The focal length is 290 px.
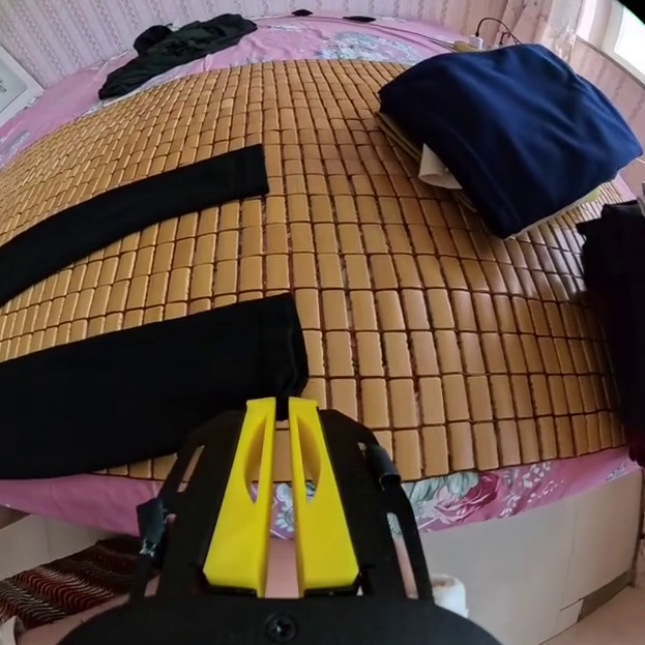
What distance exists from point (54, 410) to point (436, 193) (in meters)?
0.447

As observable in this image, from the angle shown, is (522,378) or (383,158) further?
(383,158)

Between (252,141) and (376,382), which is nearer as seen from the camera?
(376,382)

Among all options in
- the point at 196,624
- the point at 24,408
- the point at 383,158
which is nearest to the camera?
the point at 196,624

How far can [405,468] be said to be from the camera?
188mm

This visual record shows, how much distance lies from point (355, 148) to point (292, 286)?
22.8cm

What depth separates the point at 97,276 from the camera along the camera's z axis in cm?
25.6

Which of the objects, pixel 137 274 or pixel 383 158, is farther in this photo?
pixel 383 158

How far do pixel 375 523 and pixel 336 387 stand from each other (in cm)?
15.1

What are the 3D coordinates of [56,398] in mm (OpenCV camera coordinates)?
(-248, 55, 192)

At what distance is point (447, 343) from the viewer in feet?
0.759

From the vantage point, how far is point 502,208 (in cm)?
23.2

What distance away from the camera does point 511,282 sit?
0.868ft

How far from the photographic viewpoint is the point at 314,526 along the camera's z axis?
0.189 ft

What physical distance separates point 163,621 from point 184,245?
294 millimetres

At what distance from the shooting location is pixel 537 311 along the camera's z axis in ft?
0.835

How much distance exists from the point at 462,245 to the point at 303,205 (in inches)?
6.27

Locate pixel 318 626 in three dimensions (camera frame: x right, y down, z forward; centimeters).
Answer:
(0.1, 5.2, 3.2)

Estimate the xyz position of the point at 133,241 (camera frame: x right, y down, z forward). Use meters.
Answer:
(-0.199, -0.099, 0.274)

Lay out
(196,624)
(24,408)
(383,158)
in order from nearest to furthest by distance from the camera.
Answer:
(196,624), (24,408), (383,158)

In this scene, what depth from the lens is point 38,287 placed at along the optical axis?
0.251m

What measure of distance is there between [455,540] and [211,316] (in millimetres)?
828

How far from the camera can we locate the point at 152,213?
28.5 centimetres
